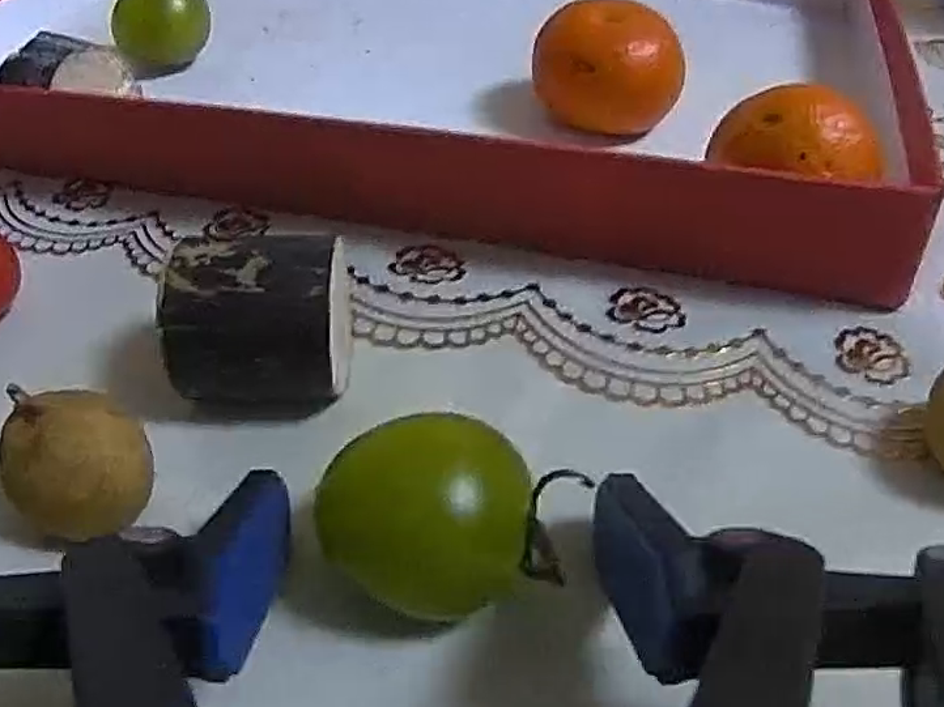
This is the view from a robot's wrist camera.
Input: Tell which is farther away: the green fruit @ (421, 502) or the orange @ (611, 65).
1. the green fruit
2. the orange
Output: 2. the orange
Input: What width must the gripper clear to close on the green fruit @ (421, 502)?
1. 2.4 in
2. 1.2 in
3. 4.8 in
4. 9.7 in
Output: 2. 1.2 in
